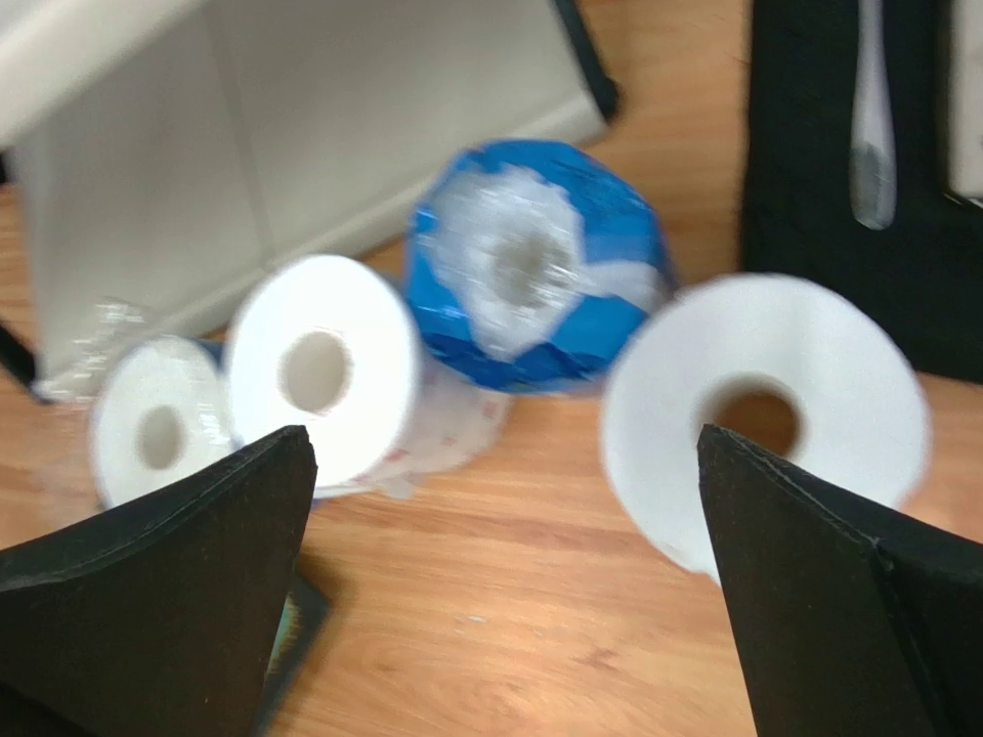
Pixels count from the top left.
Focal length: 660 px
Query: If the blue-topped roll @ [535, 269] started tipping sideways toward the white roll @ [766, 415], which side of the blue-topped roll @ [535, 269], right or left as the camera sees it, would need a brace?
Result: Right.
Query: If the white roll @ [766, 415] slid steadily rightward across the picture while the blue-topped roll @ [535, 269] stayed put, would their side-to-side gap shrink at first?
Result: No.
